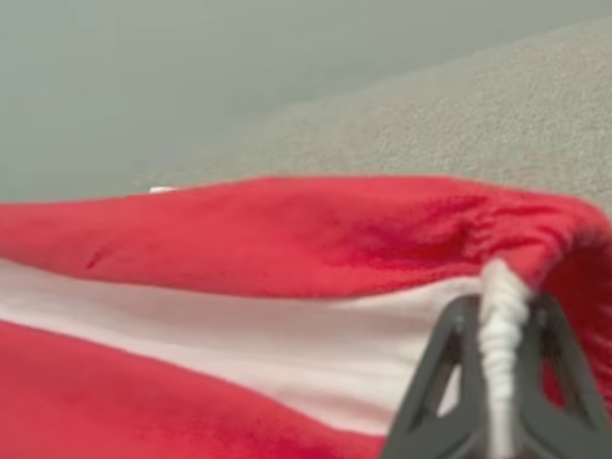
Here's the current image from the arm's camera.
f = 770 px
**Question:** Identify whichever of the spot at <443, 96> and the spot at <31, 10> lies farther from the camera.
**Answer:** the spot at <31, 10>

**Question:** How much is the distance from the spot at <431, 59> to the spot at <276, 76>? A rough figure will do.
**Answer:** ~17cm

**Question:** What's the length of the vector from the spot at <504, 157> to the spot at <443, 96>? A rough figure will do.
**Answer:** ~9cm

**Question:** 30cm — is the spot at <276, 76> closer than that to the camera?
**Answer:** no

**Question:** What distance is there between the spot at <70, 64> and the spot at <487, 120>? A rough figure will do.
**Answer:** ~68cm

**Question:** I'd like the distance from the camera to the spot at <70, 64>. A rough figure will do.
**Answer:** ~90cm

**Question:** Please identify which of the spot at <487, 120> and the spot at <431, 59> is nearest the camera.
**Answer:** the spot at <487, 120>

